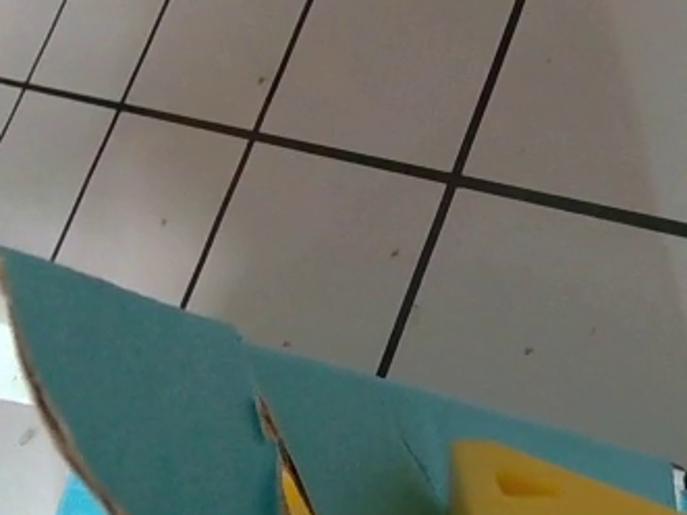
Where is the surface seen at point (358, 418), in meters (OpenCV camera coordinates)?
(0.002, 0.016, 0.082)

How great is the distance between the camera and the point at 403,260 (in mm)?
263

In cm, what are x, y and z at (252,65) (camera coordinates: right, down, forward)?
(-3.8, -8.0, 33.9)

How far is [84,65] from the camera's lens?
0.425 metres

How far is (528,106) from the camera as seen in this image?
25.0cm

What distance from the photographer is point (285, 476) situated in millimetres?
76

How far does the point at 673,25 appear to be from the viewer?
0.227 metres

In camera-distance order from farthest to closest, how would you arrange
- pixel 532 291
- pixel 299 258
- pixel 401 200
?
pixel 299 258, pixel 401 200, pixel 532 291

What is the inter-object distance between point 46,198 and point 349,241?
0.198 meters

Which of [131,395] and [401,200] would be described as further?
[401,200]

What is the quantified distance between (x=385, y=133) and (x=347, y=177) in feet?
0.066

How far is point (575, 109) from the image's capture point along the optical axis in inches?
9.42

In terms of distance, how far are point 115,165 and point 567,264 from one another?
23.1 centimetres

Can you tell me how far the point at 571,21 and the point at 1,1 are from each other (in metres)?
0.401

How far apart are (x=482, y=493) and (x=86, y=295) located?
0.041 m

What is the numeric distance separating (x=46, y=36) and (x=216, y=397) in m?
0.445

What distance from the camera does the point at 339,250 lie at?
0.922ft

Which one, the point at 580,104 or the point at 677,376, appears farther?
the point at 580,104

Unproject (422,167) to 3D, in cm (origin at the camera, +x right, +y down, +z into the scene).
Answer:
(2.6, -3.0, 26.9)

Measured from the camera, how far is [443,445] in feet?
0.294

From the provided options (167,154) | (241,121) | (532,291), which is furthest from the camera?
(167,154)

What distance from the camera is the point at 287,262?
0.295 metres
